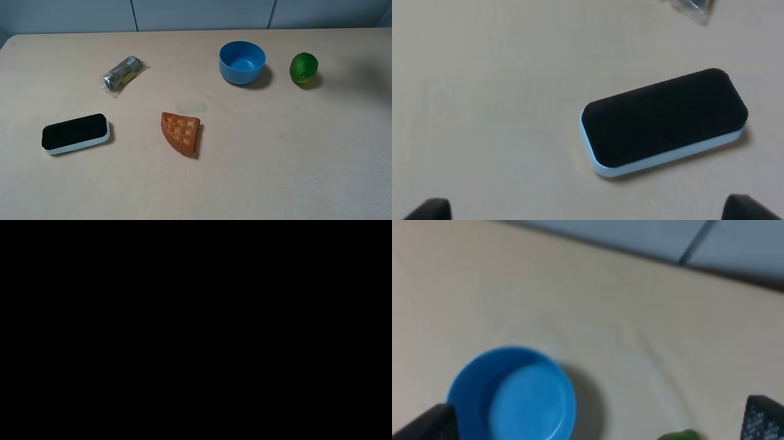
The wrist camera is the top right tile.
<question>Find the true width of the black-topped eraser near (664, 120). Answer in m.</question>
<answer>Roughly 0.069 m.</answer>
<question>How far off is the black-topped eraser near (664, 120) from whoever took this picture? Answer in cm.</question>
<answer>The black-topped eraser near (664, 120) sits about 32.8 cm away.</answer>
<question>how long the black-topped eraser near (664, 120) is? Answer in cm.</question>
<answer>It's about 14.1 cm long.</answer>
